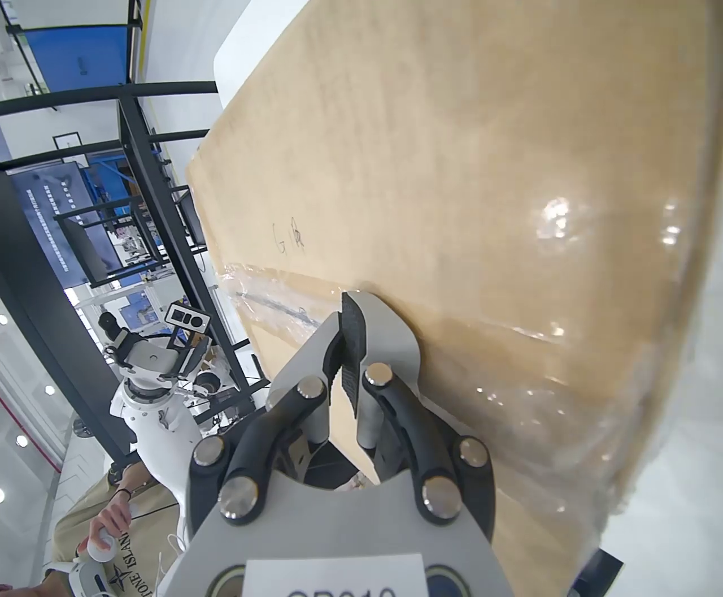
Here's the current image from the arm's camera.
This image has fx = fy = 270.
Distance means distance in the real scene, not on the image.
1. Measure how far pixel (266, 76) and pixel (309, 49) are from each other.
A straight line from pixel (266, 76) to pixel (309, 49) would be 3.2 centimetres long.
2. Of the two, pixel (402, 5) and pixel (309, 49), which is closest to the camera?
The nearer to the camera, of pixel (402, 5) and pixel (309, 49), is pixel (402, 5).
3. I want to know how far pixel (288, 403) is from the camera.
The depth at pixel (288, 403) is 7.8 centimetres.
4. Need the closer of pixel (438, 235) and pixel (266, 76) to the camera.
Of the two, pixel (438, 235) and pixel (266, 76), the one nearest the camera is pixel (438, 235).
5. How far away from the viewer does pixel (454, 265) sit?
Looking through the camera, pixel (454, 265) is about 8.5 centimetres away.
